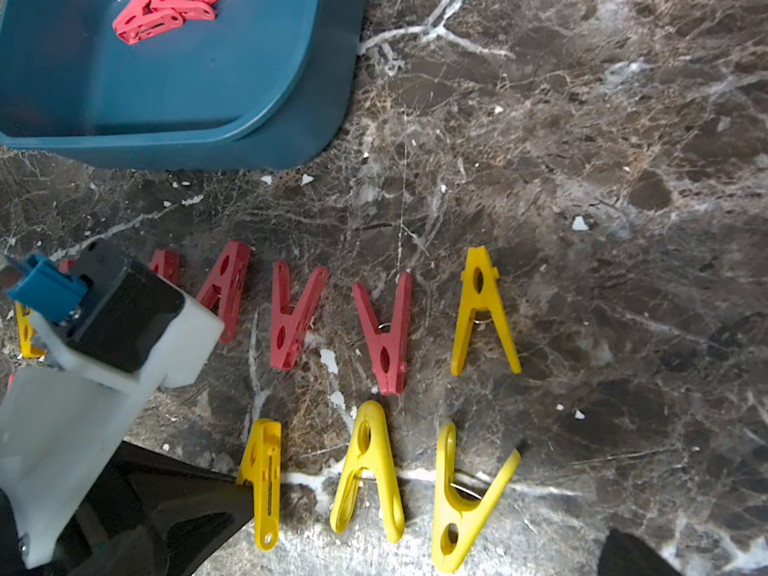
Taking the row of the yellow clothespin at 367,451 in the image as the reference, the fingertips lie below it.
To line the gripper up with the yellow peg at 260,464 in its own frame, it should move 5.9 cm to the left and 8.9 cm down.
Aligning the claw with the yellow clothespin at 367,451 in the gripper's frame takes 0.3 cm to the left and 7.2 cm down.
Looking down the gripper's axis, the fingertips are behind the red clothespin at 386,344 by 12.4 cm.
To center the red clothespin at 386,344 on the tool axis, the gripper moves 0.5 cm to the right and 3.2 cm down.
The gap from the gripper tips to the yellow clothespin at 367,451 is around 12.3 cm.
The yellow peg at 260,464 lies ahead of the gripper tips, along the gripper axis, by 10.8 cm.
